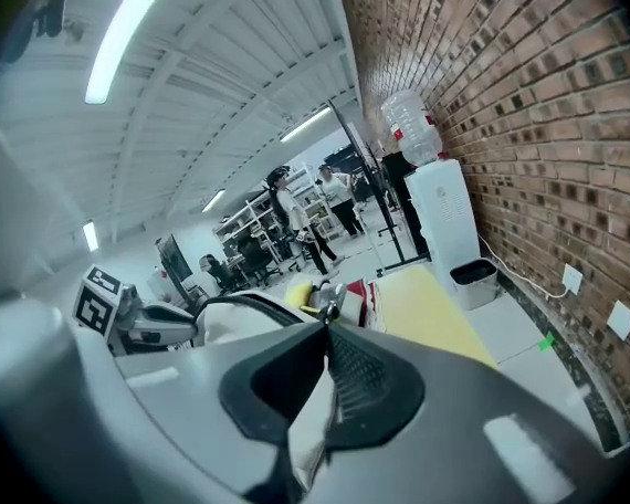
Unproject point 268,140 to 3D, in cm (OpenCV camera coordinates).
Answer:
(-117.4, -264.7, 347.0)

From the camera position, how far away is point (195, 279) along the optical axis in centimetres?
392.8

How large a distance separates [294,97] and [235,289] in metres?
4.43

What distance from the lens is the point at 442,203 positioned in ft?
2.40

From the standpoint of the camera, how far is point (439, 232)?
800mm

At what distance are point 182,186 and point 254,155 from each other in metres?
1.97

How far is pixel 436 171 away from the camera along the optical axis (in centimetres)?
68.5

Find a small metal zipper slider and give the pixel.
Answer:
(331, 311)

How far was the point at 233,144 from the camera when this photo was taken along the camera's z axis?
2.88 m

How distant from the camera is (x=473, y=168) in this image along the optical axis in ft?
2.06

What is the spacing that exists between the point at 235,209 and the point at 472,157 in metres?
5.49

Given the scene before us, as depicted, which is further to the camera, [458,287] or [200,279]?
[200,279]

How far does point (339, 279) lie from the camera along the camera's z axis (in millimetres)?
2086

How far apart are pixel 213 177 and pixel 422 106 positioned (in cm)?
461.8

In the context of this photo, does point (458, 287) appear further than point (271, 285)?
No

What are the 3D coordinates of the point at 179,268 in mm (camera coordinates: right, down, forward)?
(-2185, 281, 2312)

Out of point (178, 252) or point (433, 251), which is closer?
point (433, 251)

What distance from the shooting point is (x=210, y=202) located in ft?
13.64
